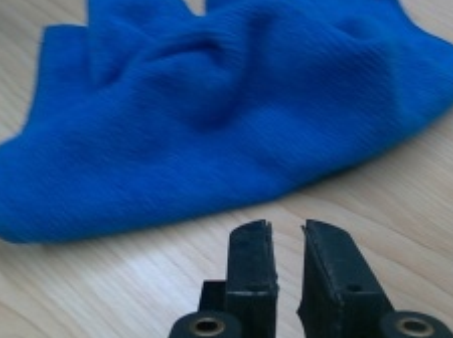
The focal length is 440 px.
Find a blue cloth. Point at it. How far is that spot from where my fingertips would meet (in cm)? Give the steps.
Where the fingertips would meet: at (283, 254), depth ~ 11.2 cm
Blue cloth: at (200, 113), depth ~ 16.8 cm
Ahead = object depth - fingertip depth = 16.8 - 11.2 = 5.6 cm
Right of the fingertips ~ -2.7 cm
Down from the fingertips ~ -5.1 cm
Straight-line distance = sqrt(ahead**2 + right**2 + down**2) = sqrt(5.6**2 + (-2.7)**2 + (-5.1)**2) = 8.0 cm
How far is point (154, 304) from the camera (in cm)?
15.4
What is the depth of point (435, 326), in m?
0.069
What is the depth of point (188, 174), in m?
0.169
